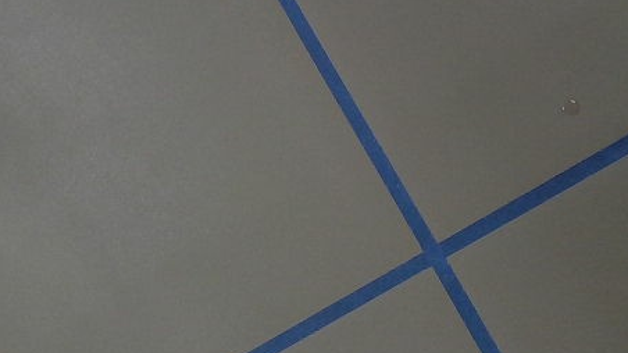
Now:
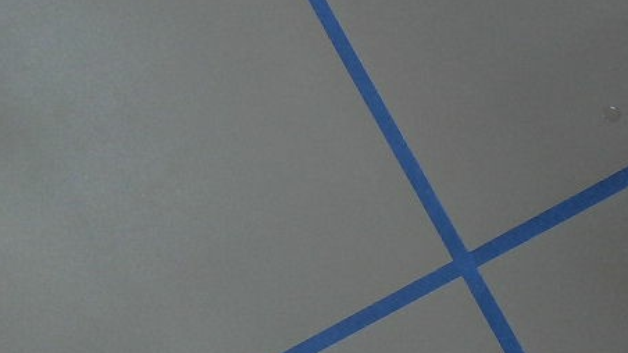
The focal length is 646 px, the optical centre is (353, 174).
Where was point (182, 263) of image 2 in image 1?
[167, 260]
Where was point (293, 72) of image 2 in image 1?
[269, 75]
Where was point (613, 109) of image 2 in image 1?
[572, 103]
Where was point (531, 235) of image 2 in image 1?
[497, 225]
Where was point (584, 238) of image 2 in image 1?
[547, 227]
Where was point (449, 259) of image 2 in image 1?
[419, 250]
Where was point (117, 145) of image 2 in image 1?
[103, 148]
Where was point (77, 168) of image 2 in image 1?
[65, 171]
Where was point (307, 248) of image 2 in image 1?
[285, 242]
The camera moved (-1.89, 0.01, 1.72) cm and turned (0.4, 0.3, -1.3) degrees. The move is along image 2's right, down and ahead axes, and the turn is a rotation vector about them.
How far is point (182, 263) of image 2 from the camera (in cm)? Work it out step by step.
Match in image 1: (167, 260)
Lens distortion: small
Corrected for the turn = (167, 260) rotated by (-0.4, -0.3, 1.3) degrees = (161, 260)
Parallax in x = 161 - 182 = -21 px
Pixels from centre = 161 - 353 = -192 px
Depth = (focal length × move right - pixels from centre × move ahead) / parallax = (646 × (-1.89) - (-192) × 1.72) / (-21) = (-1220.94 - (-330.24)) / (-21) = -890.7 / (-21) = 42.4 cm
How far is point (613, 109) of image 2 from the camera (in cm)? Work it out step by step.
Match in image 1: (572, 103)
Lens distortion: small
Corrected for the turn = (572, 103) rotated by (-0.4, -0.3, 1.3) degrees = (570, 113)
Parallax in x = 570 - 613 = -43 px
Pixels from centre = 570 - 353 = 217 px
Depth = (focal length × move right - pixels from centre × move ahead) / parallax = (646 × (-1.89) - 217 × 1.72) / (-43) = (-1220.94 - 373.24) / (-43) = -1594.18 / (-43) = 37.1 cm
